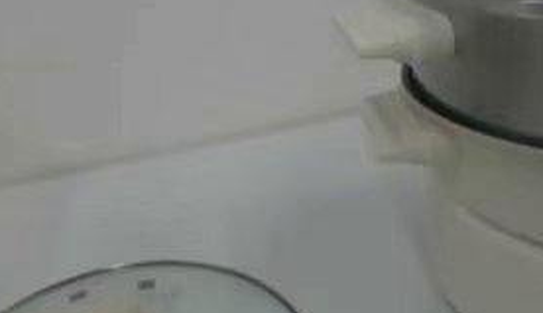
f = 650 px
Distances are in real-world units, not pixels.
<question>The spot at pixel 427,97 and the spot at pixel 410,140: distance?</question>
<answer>2.5 cm</answer>
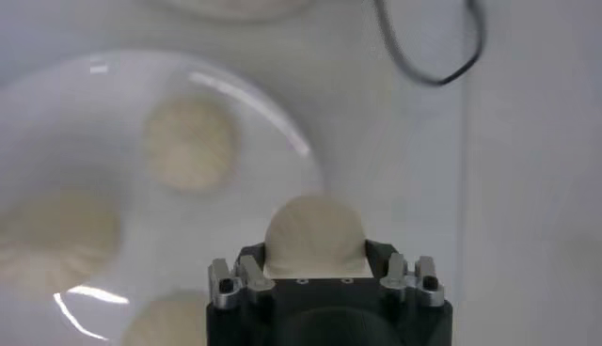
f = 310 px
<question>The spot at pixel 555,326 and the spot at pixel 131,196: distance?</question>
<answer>58.6 cm</answer>
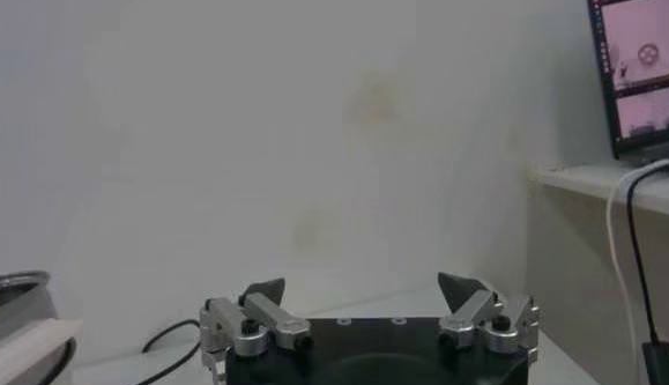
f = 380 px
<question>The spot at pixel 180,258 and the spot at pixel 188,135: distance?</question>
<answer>19.8 cm</answer>
